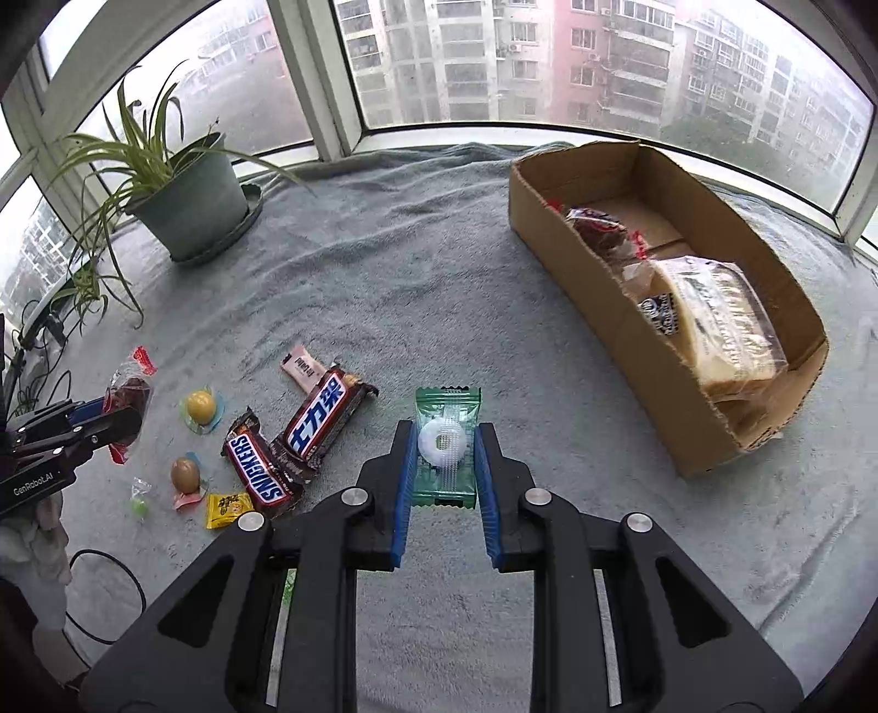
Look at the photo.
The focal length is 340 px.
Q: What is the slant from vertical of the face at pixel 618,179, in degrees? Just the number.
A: 11
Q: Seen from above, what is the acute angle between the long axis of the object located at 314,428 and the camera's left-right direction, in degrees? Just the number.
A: 51
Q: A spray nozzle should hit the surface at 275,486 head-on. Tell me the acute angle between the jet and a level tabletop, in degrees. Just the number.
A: 69
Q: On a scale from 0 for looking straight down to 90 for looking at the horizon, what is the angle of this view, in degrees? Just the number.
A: 30
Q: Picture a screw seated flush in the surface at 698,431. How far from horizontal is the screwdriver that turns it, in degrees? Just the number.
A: 3
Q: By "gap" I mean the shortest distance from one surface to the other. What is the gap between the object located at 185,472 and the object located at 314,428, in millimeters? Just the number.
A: 73
